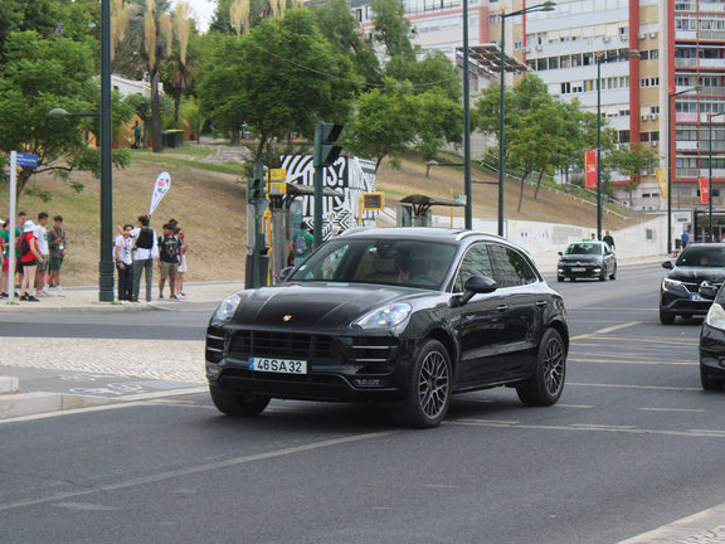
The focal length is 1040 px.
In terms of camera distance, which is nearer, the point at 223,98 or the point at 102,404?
the point at 102,404

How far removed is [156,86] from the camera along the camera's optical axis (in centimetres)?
5683

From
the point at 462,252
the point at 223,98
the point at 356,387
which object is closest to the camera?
the point at 356,387

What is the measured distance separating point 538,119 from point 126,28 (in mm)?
33894

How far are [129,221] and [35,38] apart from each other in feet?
27.1

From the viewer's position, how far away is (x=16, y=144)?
114 ft

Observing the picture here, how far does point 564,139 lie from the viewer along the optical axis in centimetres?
7608

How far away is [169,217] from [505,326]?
36.4 metres

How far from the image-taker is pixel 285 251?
28.7 metres

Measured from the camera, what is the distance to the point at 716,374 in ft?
36.1

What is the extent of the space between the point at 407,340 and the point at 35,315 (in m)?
14.4

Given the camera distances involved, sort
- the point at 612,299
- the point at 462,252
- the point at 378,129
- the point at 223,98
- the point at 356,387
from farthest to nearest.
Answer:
the point at 378,129 > the point at 223,98 > the point at 612,299 > the point at 462,252 > the point at 356,387

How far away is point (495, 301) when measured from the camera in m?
9.20

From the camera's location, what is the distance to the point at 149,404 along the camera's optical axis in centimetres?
972

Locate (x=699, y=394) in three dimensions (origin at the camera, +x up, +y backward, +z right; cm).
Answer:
(-129, -1089, 354)

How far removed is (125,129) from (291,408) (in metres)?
58.7

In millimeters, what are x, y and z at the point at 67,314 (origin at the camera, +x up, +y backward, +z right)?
(-866, -21243, -6060)

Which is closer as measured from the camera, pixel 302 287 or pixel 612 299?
pixel 302 287

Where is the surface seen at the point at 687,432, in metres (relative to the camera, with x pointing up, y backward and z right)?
(-1.31, -8.45, 2.65)

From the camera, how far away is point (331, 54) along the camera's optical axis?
53.8 meters

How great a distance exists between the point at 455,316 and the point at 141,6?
55.0 m

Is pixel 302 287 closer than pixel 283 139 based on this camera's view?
Yes

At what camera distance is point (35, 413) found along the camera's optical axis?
355 inches
